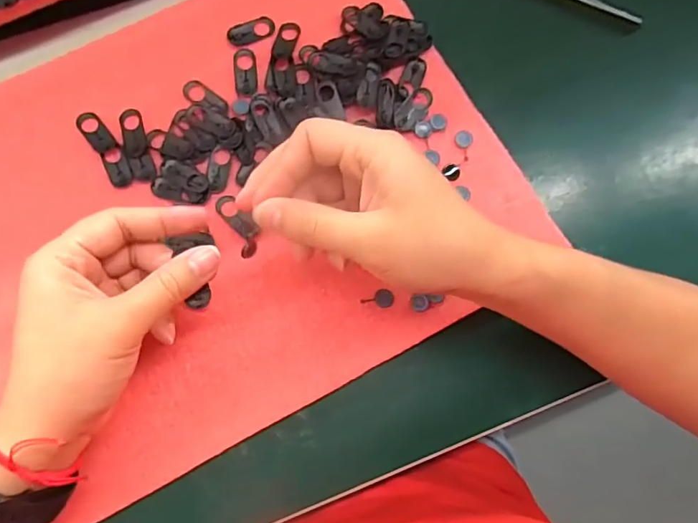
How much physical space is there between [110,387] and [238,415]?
3.35 inches

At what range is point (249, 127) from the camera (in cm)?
31.7

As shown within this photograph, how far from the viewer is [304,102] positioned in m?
0.327

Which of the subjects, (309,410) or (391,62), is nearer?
(309,410)

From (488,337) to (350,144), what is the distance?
14.1 cm

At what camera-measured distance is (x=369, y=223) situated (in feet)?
0.771

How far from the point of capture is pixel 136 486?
26.8 centimetres

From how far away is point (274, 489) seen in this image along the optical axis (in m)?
0.285

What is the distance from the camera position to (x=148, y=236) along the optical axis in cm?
25.1

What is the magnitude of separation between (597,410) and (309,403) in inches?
14.94

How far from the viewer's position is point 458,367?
1.016 ft

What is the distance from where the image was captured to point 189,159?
30.9 cm

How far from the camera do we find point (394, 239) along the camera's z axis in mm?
233

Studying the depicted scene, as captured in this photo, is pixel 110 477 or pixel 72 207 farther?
pixel 72 207

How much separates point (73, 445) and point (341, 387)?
140 millimetres

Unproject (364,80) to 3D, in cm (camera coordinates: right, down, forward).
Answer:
(0.9, -11.4, 33.3)

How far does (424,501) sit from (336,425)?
10.1 centimetres

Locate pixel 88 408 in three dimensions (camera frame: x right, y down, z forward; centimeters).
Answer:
(-11.1, 6.3, 21.0)

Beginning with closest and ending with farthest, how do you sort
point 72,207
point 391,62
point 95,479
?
point 95,479, point 72,207, point 391,62

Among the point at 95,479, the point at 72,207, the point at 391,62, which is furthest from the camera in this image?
the point at 391,62

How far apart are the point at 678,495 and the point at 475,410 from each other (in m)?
0.297

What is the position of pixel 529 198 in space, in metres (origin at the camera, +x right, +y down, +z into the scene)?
(0.111, -0.039, 0.338)

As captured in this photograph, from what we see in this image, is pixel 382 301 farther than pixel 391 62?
No
